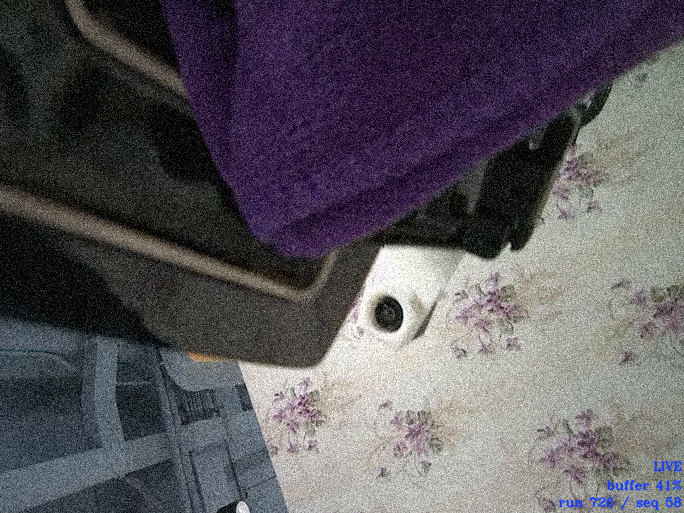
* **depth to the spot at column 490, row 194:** 18.6 centimetres.
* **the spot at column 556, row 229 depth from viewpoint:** 63.5 centimetres.
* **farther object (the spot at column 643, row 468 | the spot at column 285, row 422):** The spot at column 285, row 422.
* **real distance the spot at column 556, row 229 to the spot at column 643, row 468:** 32.3 centimetres.
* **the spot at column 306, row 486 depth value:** 63.6 centimetres.
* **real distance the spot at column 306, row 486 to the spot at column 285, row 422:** 10.3 centimetres.
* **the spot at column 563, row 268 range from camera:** 61.9 centimetres.
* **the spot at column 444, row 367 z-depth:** 62.7 centimetres.
